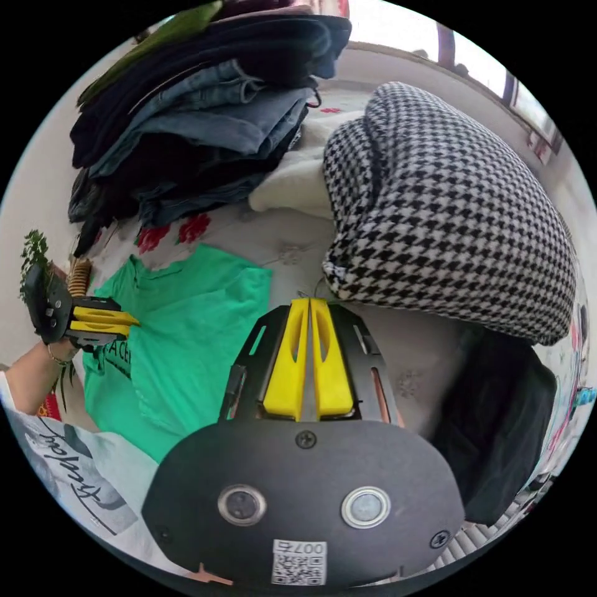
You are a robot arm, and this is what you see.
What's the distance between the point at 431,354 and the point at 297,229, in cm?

24.9

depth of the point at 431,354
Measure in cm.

17.8

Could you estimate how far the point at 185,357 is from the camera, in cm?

20.9

